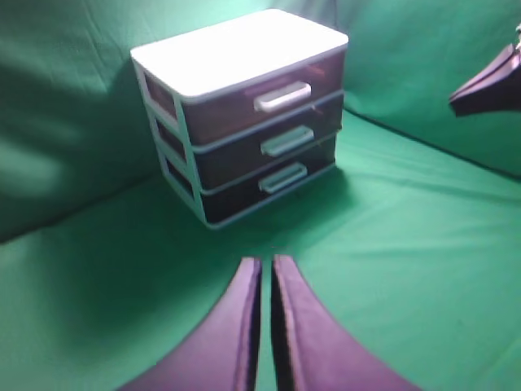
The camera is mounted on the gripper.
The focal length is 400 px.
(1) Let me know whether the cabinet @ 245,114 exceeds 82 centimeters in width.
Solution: No
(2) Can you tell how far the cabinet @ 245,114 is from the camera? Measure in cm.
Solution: 67.0 centimeters
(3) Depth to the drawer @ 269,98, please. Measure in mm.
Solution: 667 millimeters
